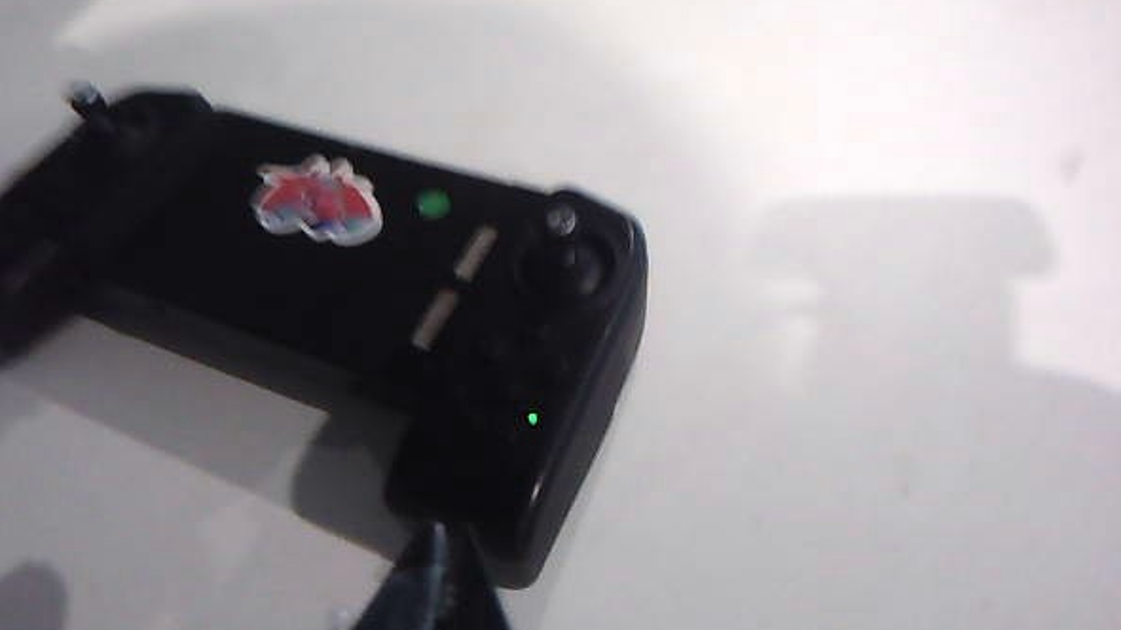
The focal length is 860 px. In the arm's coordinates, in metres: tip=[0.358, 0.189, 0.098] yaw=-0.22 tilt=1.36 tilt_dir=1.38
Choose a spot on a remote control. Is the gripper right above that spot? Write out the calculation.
Remote control: pixel (473, 302)
Spot straight below the gripper: below the image
Error right in the image ≈ -0.020 m
Error up in the image ≈ 0.109 m
Image right, in the arm's axes = (cos(yaw), sin(yaw)) = (cos(-0.22), sin(-0.22)) = (0.976, -0.218)
Image up, in the arm's axes = (-sin(yaw), cos(yaw)) = (0.218, 0.976)
Move = error right × image right + error up × image up = -0.020 × (0.976, -0.218) + 0.109 × (0.218, 0.976) = (0.004, 0.111) m
New position = tip + move = (0.358, 0.189) + (0.004, 0.111) = (0.362, 0.300) m
Length of the move = √(0.004² + 0.111²) = 0.111 m
Lined up (within 0.02 m)? 0.111 ≥ 0.02, so no
